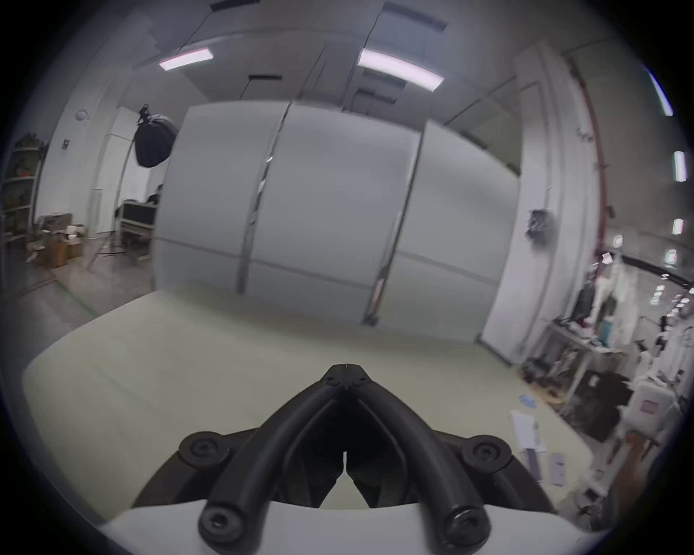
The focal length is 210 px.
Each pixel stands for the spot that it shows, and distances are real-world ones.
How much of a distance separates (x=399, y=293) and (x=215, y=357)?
4.183 feet

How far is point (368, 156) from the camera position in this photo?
1.282 metres

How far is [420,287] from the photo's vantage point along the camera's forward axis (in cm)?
151.7

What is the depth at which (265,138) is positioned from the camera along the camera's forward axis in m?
1.179

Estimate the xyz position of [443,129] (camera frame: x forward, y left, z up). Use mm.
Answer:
(1251, -779, 1202)

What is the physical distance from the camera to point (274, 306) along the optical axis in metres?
1.077

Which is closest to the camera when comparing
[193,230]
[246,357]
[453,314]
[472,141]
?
[246,357]

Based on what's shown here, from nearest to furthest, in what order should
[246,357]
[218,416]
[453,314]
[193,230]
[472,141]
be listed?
[218,416]
[246,357]
[193,230]
[453,314]
[472,141]

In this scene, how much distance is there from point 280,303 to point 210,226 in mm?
792

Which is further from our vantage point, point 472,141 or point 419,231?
point 472,141

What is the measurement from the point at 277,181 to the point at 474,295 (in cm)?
182.8

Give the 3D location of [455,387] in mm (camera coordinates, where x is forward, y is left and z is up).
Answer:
(700, -451, -455)

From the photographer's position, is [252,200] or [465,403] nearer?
[465,403]

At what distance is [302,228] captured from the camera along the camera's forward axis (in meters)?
1.356

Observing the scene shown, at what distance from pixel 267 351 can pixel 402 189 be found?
1315 mm

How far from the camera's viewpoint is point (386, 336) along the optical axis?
3.504 ft

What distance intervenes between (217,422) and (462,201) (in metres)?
1.871

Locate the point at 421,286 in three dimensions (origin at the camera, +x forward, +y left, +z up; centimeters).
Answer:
(151.7, -57.5, -6.4)

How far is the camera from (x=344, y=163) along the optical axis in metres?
1.282

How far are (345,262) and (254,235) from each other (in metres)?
0.674

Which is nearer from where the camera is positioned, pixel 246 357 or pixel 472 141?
pixel 246 357

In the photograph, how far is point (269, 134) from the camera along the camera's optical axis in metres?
1.174

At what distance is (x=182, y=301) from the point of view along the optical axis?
30.01 inches
